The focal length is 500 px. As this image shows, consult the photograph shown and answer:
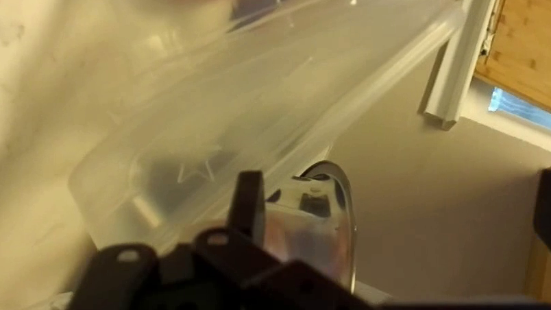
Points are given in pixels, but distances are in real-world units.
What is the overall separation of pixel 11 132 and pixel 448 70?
795 millimetres

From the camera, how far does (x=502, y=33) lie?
925 millimetres

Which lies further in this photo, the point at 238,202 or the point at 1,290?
the point at 1,290

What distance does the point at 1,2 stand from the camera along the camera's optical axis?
184mm

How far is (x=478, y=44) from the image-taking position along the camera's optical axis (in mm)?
874

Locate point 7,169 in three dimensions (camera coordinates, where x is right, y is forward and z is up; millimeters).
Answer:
(-115, 226, -6)

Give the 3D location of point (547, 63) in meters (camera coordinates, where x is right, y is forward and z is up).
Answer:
(0.514, 0.912, 0.173)

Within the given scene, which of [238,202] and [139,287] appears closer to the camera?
[139,287]

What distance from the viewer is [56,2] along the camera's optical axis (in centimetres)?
21.1

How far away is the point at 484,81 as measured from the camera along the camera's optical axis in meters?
0.903

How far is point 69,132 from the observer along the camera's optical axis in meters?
0.261

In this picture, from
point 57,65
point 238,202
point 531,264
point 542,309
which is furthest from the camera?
point 531,264

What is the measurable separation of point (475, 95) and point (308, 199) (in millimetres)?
651

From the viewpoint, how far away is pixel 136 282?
103 mm

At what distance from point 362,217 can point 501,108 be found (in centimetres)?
34.2

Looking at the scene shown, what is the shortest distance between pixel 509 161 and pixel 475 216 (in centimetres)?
11.9

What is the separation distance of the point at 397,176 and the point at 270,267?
74.0 cm

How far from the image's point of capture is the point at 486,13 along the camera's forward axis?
90.1 cm

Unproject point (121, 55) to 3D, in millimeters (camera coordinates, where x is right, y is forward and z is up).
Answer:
(-83, 278, 54)

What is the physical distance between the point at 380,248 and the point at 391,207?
0.070 m

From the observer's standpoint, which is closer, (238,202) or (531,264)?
(238,202)

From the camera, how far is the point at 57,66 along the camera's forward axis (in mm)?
230

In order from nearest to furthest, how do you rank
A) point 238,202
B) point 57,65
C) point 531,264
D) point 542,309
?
1. point 542,309
2. point 238,202
3. point 57,65
4. point 531,264
